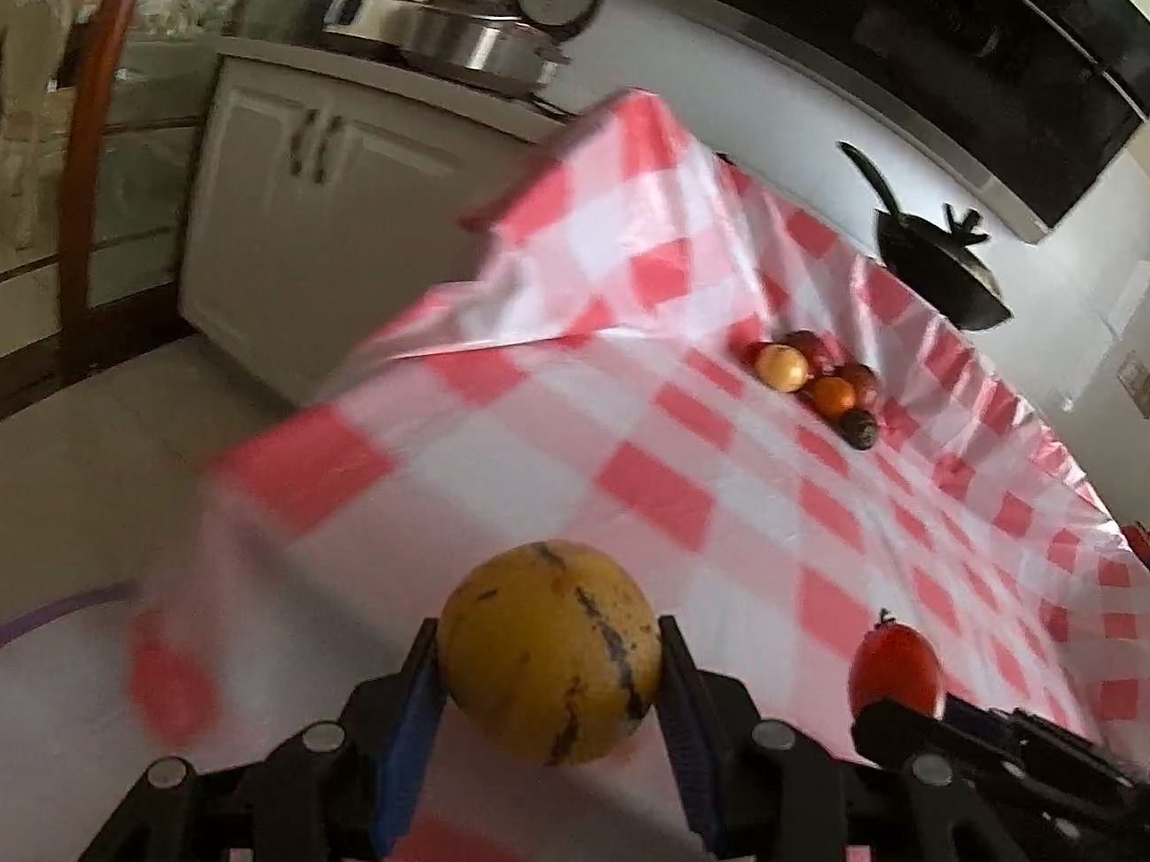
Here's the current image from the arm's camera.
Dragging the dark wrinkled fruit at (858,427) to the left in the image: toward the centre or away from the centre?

toward the centre

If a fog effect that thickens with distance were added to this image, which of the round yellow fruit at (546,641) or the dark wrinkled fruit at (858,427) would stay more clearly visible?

the round yellow fruit

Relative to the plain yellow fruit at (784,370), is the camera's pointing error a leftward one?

yes

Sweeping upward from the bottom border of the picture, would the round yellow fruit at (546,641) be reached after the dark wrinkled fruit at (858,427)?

no

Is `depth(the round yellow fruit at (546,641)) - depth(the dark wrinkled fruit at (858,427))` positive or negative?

negative

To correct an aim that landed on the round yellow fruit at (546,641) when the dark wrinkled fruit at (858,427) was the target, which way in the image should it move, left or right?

right

